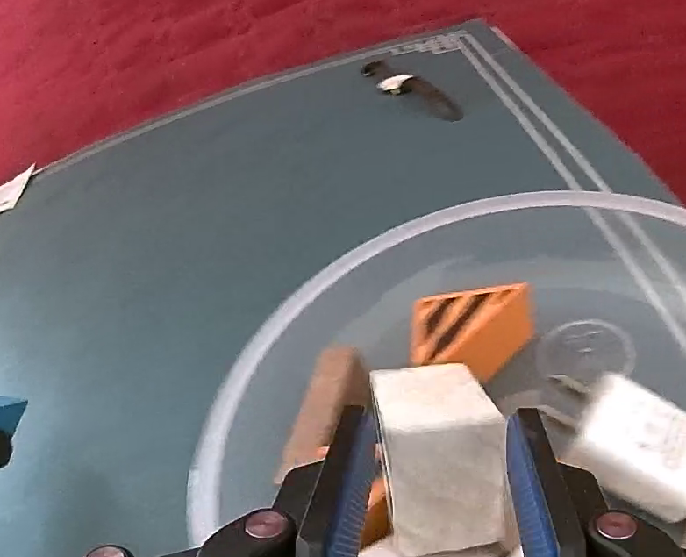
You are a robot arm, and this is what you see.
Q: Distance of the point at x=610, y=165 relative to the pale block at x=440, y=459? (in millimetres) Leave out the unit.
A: 241
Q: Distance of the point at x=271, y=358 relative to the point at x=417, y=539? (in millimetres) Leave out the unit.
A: 99
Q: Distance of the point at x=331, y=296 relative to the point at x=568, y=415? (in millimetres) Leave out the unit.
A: 105
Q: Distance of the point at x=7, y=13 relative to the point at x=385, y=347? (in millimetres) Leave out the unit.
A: 729
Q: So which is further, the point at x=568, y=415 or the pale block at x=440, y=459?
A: point at x=568, y=415
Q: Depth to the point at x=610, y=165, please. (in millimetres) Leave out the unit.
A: 284
